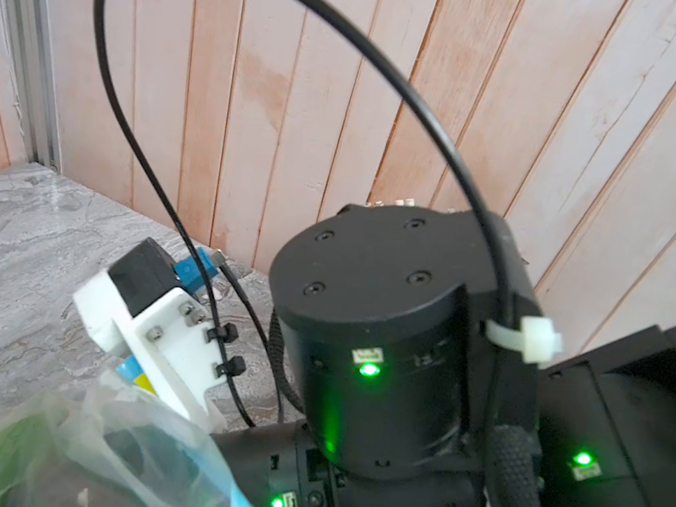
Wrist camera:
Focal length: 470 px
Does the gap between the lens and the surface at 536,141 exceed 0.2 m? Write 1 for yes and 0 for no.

1

